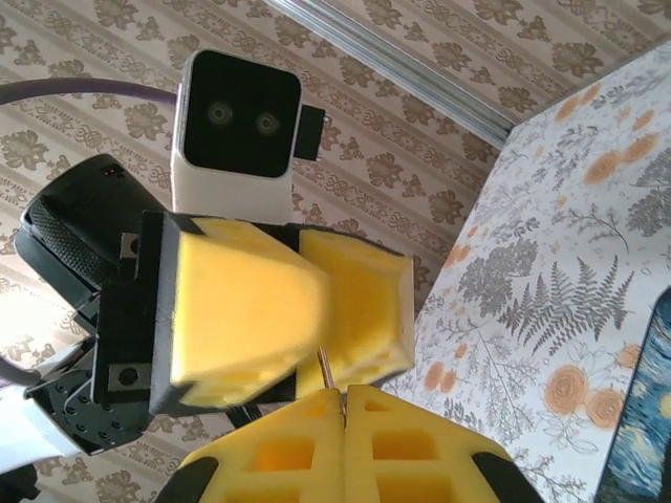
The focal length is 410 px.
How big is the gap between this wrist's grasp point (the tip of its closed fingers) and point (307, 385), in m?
0.04

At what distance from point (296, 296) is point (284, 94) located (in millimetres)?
103

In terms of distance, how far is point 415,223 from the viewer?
30.35 inches

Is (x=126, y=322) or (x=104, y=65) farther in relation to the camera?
(x=104, y=65)

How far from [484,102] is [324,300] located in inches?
30.76

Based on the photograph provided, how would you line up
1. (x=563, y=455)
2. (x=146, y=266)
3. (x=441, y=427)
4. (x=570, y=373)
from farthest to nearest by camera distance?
1. (x=570, y=373)
2. (x=563, y=455)
3. (x=146, y=266)
4. (x=441, y=427)

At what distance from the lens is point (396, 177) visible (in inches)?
30.23

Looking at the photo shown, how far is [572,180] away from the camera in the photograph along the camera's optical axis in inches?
17.99

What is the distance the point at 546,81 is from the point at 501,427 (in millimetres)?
530

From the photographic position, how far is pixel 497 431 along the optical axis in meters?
0.36

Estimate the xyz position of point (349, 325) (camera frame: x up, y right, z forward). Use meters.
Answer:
(-0.019, 0.003, 0.107)

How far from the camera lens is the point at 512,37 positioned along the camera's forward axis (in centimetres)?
58.6

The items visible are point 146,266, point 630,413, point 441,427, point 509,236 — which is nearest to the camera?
point 441,427

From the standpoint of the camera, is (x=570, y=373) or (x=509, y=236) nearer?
(x=570, y=373)

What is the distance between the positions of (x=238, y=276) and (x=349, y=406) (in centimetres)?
3.5

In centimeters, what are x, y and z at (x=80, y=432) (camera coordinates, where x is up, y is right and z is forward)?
(-10.3, -14.7, 23.1)

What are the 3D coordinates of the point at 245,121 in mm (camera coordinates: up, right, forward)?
(49, -35, 155)

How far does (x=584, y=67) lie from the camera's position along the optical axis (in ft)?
1.87

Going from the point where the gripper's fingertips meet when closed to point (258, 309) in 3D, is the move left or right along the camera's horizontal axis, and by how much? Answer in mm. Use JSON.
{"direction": "left", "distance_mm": 18}

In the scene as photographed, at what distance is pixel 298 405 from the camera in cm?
8.1

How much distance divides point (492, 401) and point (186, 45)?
2.412ft

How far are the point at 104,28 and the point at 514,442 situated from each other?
856 millimetres

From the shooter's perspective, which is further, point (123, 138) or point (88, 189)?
point (123, 138)

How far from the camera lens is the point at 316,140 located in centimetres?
17.5

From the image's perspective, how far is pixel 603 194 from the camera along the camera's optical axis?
39.6 centimetres

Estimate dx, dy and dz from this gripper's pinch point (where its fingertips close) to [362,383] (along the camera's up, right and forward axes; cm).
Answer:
(-0.2, 0.5, 2.2)

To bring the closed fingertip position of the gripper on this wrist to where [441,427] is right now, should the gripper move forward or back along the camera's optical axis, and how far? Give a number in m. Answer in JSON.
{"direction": "back", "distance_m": 0.022}
